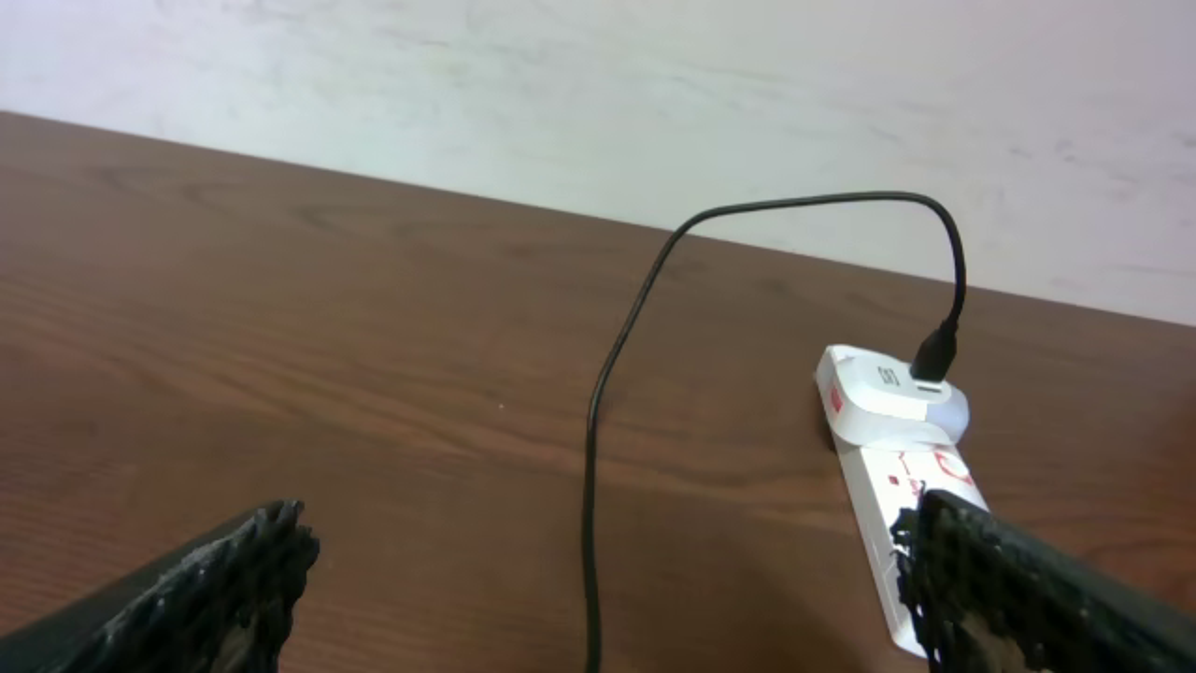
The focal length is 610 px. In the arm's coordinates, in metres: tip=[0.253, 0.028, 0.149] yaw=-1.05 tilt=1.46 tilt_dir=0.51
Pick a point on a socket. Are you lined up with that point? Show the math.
Socket: at (896, 475)
Where the gripper would land if it went straight down: below the image
Offset right in the image ≈ 0.166 m
Offset up in the image ≈ 0.163 m
Image right, in the arm's axes = (cos(yaw), sin(yaw)) = (cos(-1.05), sin(-1.05)) = (0.498, -0.867)
Image up, in the arm's axes = (-sin(yaw), cos(yaw)) = (0.867, 0.498)
Move = offset right · image right + offset up · image up = 0.166 · (0.498, -0.867) + 0.163 · (0.867, 0.498) = (0.224, -0.063) m
Target = tip + move = (0.253, 0.028) + (0.224, -0.063) = (0.477, -0.035) m
Distance to move = √(0.224² + (-0.063)²) = 0.233 m
Lined up (within 0.02 m)? 0.233 ≥ 0.02, so no
